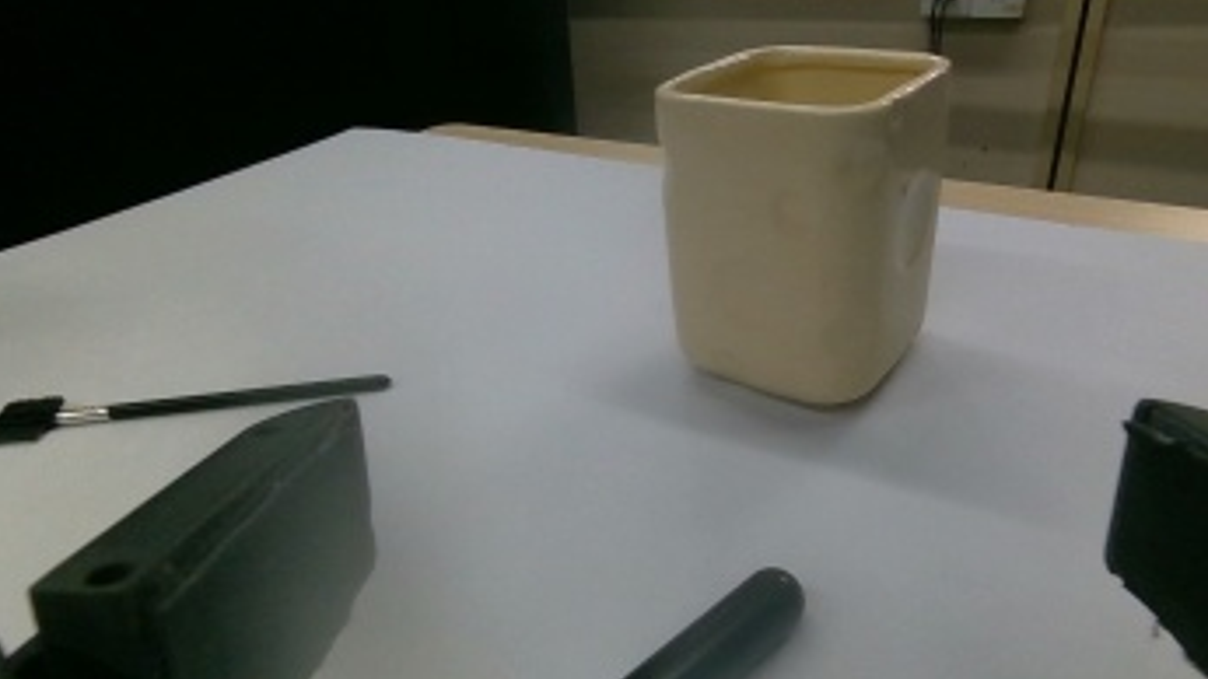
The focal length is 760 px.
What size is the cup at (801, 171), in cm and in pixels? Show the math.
Physical size ~ 13.4 cm
Edge pixels: (801, 47), (801, 400)
Apparent size = 400 - 47 = 353 px
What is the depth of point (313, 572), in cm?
7.6
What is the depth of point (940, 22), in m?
1.333
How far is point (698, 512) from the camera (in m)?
0.238
